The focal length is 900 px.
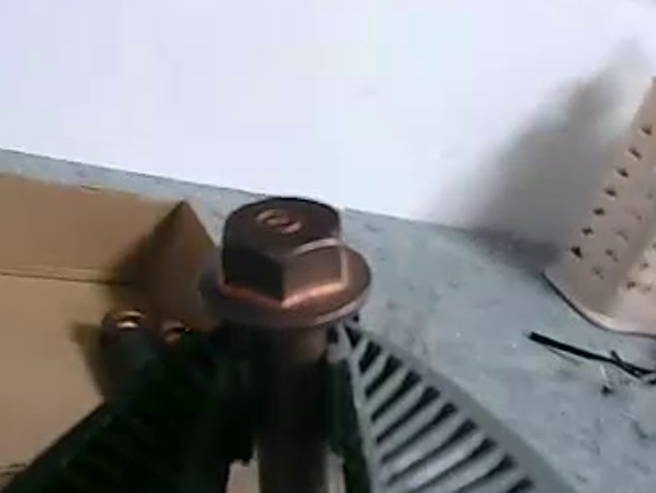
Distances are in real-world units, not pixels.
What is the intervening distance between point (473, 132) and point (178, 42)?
224 mm

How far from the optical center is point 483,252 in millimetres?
637

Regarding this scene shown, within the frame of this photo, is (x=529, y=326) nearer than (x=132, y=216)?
No

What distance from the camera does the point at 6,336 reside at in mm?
343

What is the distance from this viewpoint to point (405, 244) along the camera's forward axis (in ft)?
1.95

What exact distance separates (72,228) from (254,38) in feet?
0.58

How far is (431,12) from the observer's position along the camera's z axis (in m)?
0.54

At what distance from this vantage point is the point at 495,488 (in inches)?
3.63

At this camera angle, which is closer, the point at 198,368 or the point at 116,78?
the point at 198,368

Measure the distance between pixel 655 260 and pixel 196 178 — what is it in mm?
300

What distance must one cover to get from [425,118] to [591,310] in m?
0.17

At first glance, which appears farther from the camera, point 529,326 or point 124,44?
point 529,326

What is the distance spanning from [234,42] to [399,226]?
18.6 cm

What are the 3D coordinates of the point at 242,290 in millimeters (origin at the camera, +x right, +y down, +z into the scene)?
(-11, 5, 112)

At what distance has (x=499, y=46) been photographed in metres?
0.58

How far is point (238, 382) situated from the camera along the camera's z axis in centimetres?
11.6

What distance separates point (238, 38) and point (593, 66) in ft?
0.87

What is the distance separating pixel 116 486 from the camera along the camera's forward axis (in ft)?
0.32

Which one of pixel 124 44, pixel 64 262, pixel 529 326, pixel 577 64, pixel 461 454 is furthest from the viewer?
pixel 577 64

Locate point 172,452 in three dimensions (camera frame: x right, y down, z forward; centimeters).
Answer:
(-1.8, 2.3, 10.3)

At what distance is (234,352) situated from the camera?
11.8 cm

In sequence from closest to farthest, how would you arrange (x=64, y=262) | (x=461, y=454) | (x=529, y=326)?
1. (x=461, y=454)
2. (x=64, y=262)
3. (x=529, y=326)

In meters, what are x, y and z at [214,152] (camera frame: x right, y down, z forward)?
(-0.068, -0.056, 0.535)
